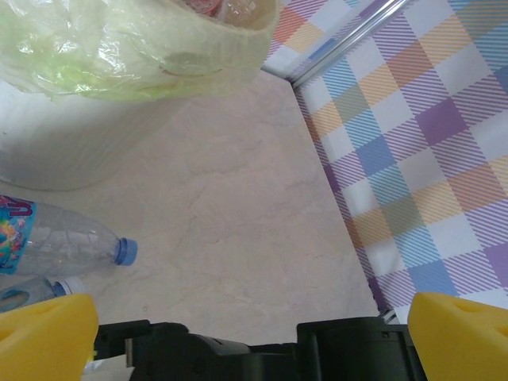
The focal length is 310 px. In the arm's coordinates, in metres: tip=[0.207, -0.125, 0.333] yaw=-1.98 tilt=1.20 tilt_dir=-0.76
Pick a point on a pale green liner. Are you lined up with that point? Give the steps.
Pale green liner: at (103, 55)
Going straight down, the gripper lands at: (21, 377)
Error right in the picture ≈ -0.060 m, ignoring height (the point only appears right of the landing spot because of the viewpoint)
Error up in the picture ≈ 0.147 m
Picture right, in the arm's axes = (cos(yaw), sin(yaw)) = (cos(-1.98), sin(-1.98)) = (-0.398, -0.917)
Picture up, in the arm's axes = (-sin(yaw), cos(yaw)) = (0.917, -0.398)
Move = error right · picture right + error up · picture up = -0.060 · (-0.398, -0.917) + 0.147 · (0.917, -0.398) = (0.159, -0.003) m
Goal = tip + move = (0.207, -0.125) + (0.159, -0.003) = (0.366, -0.128) m
Distance to move = √(0.159² + (-0.003)²) = 0.159 m
Lined up (within 0.02 m)? 0.159 ≥ 0.02, so no
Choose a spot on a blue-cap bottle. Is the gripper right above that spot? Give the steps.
Blue-cap bottle: at (67, 241)
Going straight down, the gripper lands at: (21, 377)
Error right in the picture ≈ -0.012 m, ignoring height (the point only appears right of the landing spot because of the viewpoint)
Error up in the picture ≈ 0.111 m
Picture right, in the arm's axes = (cos(yaw), sin(yaw)) = (cos(-1.98), sin(-1.98)) = (-0.398, -0.917)
Picture up, in the arm's axes = (-sin(yaw), cos(yaw)) = (0.917, -0.398)
Move = error right · picture right + error up · picture up = -0.012 · (-0.398, -0.917) + 0.111 · (0.917, -0.398) = (0.107, -0.033) m
Goal = tip + move = (0.207, -0.125) + (0.107, -0.033) = (0.314, -0.158) m
Distance to move = √(0.107² + (-0.033)²) = 0.112 m
Lined up (within 0.02 m)? 0.112 ≥ 0.02, so no
